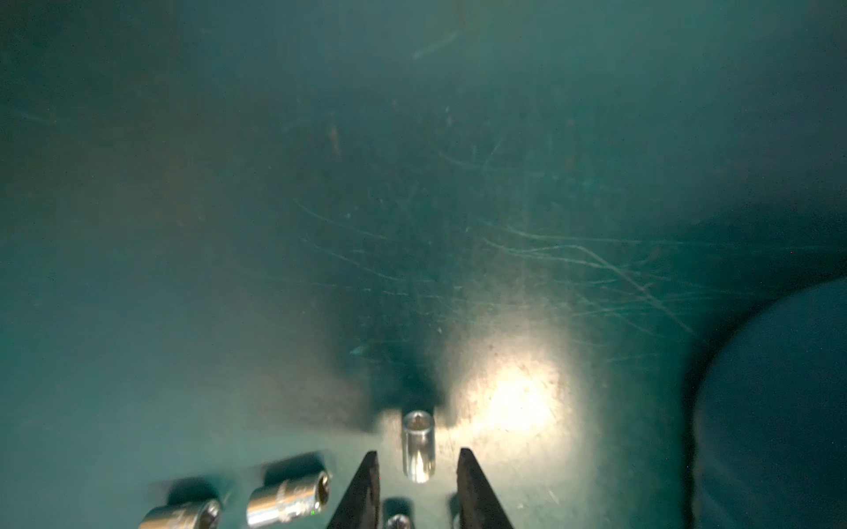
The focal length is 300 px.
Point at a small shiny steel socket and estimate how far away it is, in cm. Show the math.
Location: (418, 446)
Opposite edges: (401, 446), (435, 446)
Apparent span = 435 − 401 = 34 px
Actual span ≈ 1.2 cm
Distance from the camera = focal length × actual span / apparent span = 300 × 1.2 / 34 = 10.6 cm
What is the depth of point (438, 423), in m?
0.106
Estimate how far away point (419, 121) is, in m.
0.083
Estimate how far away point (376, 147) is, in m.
0.084
